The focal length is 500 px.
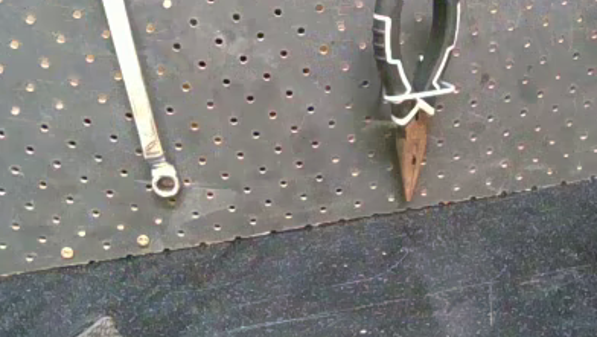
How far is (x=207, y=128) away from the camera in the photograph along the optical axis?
1.097ft

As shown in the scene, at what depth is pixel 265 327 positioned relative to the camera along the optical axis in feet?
0.970

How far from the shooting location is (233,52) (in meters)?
0.315

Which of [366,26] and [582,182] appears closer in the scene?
[366,26]

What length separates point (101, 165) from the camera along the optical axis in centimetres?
33.8

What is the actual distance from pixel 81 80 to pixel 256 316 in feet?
0.590

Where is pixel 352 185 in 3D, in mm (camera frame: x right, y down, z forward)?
(41, 12, 363)

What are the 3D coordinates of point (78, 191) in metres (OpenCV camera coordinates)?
(-0.146, 0.015, 0.345)

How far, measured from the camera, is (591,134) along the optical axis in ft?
1.185

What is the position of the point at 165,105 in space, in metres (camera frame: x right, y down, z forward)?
(-0.084, -0.040, 0.325)

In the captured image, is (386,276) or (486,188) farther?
(486,188)

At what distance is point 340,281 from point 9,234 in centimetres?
22.7

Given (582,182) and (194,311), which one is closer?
(194,311)

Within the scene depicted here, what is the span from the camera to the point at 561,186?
37.6 centimetres

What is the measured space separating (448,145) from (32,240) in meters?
0.300

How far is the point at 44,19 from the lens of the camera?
297mm

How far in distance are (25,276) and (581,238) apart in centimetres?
38.8

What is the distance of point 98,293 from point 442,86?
26.3 centimetres

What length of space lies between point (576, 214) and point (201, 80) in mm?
280

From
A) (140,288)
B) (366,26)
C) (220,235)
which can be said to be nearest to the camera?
(366,26)

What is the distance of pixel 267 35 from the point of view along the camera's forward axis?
312mm

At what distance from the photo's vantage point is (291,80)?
325 millimetres

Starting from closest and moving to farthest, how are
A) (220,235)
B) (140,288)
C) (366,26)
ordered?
(366,26)
(140,288)
(220,235)
